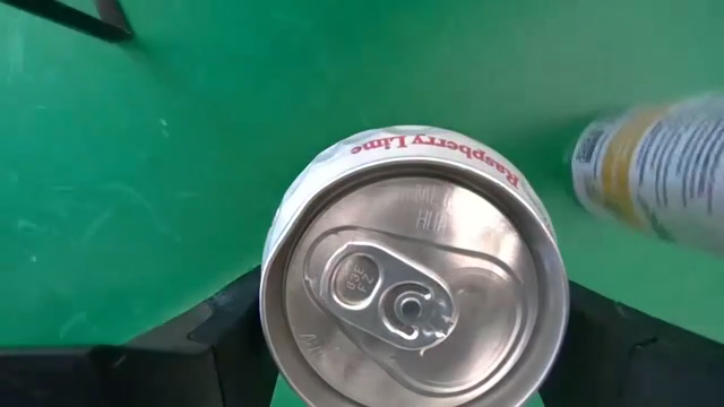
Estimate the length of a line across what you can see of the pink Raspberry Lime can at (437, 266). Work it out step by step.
Real size ≈ 6.7 cm
Endpoints: (263, 266), (563, 266)
Size in the image = 563 - 263 = 300 px
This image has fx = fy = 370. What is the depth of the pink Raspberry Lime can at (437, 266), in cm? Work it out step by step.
Distance from the camera = focal length * real size / size in the image = 370 * 6.7 / 300 = 8.3 cm
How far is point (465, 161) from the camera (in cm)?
8.1
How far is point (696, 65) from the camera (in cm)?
17.3
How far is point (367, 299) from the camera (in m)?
0.082
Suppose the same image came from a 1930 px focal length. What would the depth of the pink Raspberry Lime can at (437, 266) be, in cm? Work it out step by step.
Distance from the camera = focal length * real size / size in the image = 1930 * 6.7 / 300 = 43.1 cm
